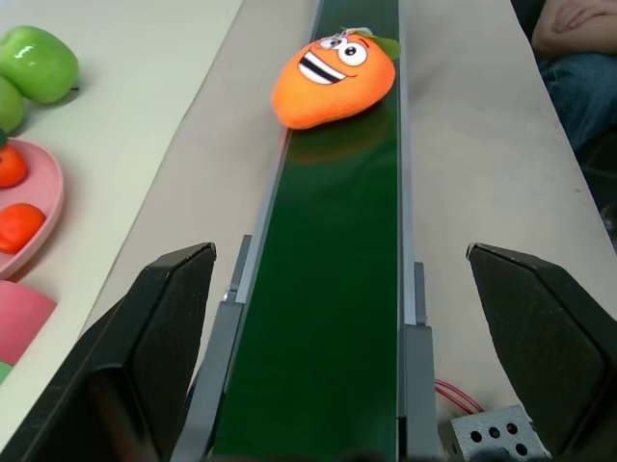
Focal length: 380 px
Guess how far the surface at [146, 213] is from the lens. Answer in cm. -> approximately 33.3 centimeters
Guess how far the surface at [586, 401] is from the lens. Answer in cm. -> approximately 6.2 centimeters
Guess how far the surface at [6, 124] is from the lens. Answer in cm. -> approximately 37.6 centimeters
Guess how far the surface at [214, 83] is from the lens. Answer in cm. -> approximately 43.6 centimeters
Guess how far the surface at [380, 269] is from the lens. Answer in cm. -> approximately 20.1 centimeters
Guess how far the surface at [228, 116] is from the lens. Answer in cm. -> approximately 40.0 centimeters
